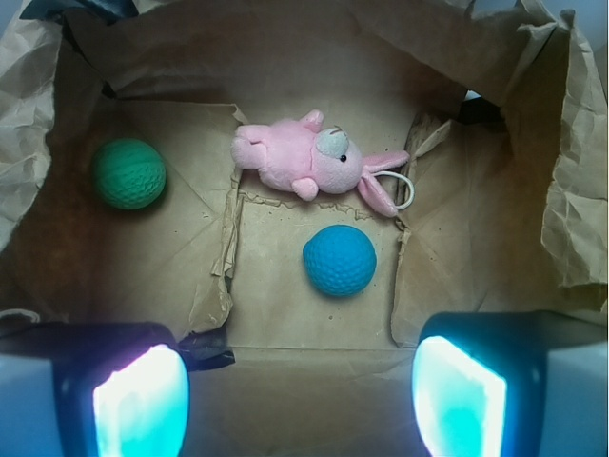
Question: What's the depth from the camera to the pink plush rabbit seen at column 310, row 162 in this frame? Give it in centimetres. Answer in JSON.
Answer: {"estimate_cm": 18.0}

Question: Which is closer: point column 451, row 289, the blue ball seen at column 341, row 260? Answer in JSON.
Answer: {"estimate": "blue ball seen at column 341, row 260"}

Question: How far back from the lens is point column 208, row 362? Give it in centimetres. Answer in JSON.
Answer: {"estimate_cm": 18.3}

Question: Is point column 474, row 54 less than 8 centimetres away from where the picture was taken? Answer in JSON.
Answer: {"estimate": false}

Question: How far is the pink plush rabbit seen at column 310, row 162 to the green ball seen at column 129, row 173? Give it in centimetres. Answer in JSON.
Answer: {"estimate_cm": 10.1}

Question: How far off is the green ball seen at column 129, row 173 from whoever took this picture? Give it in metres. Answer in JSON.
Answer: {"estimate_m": 0.170}

